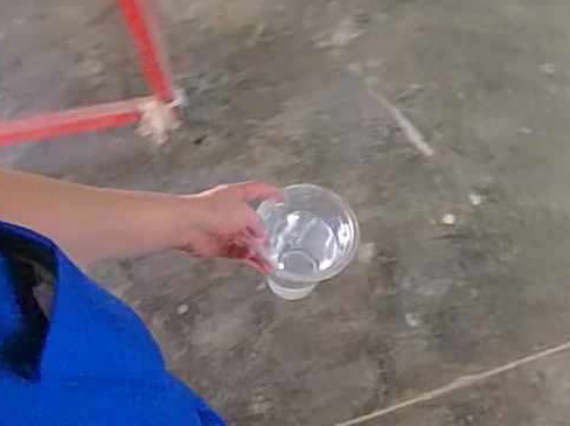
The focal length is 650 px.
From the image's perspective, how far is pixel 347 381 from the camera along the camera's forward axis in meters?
1.394

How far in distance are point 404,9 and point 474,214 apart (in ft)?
2.157

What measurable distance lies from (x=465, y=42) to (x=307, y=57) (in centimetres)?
44.1

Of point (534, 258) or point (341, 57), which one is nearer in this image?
point (534, 258)

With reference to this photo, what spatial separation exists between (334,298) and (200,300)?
30.5 cm

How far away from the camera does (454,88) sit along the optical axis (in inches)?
69.34

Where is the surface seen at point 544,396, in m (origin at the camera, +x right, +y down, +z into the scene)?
(0.554, 0.391, 1.359)

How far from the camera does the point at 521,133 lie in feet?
5.572

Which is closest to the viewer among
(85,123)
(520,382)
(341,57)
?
(520,382)

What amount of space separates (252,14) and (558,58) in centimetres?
86.4

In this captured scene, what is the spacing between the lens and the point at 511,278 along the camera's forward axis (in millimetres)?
1487

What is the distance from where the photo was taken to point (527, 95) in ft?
5.724

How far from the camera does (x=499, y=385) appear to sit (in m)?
1.374

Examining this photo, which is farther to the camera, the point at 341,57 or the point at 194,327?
the point at 341,57

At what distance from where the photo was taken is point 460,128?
1.703 m

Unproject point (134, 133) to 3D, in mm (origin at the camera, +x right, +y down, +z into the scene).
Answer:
(-374, -197, 1645)

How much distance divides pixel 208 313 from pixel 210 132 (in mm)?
474

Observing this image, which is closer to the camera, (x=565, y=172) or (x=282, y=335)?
(x=282, y=335)

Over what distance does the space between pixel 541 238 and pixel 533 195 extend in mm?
121

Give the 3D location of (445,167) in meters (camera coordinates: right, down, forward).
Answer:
(0.406, -0.115, 1.637)

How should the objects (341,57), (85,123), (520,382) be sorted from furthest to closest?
(341,57)
(85,123)
(520,382)

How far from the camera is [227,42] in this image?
1.857m

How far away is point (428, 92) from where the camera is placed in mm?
1760
